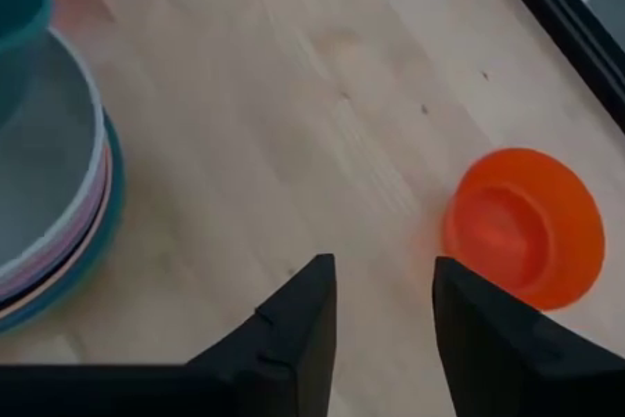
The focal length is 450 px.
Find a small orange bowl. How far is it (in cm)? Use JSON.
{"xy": [521, 219], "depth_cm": 36.7}
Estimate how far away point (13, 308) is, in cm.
20.9
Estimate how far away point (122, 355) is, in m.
0.29
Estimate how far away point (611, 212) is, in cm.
38.6
